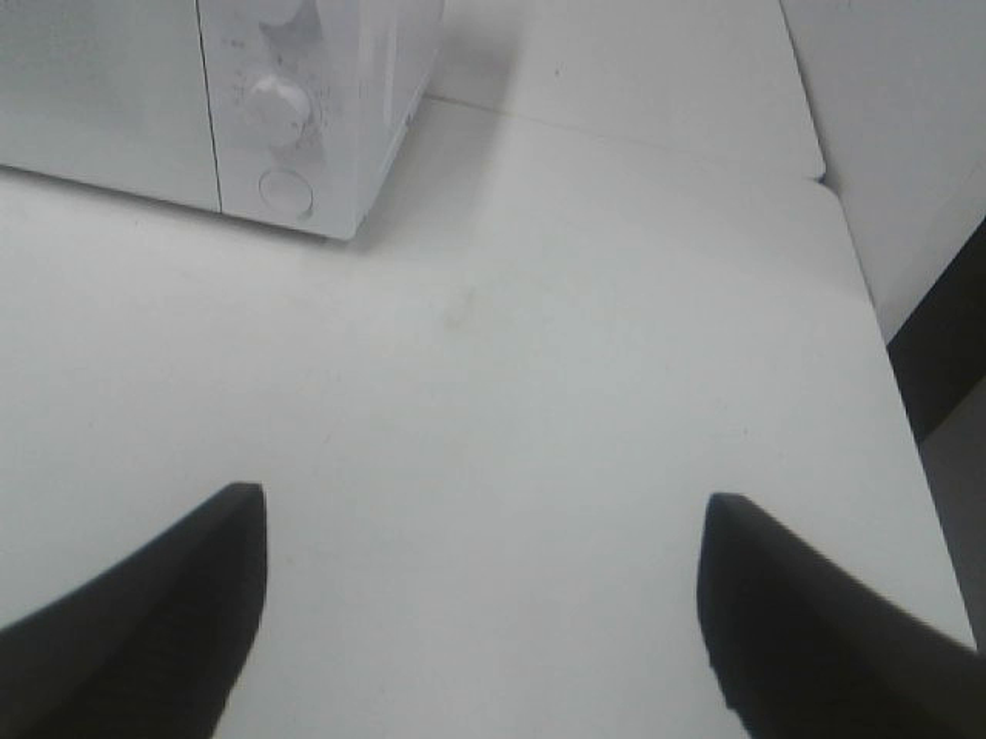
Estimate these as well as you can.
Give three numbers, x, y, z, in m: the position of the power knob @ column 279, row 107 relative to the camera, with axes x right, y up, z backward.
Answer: (-0.123, 0.135, -0.445)
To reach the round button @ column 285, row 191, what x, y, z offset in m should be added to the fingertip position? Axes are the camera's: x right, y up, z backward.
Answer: (-0.137, 0.130, -0.387)
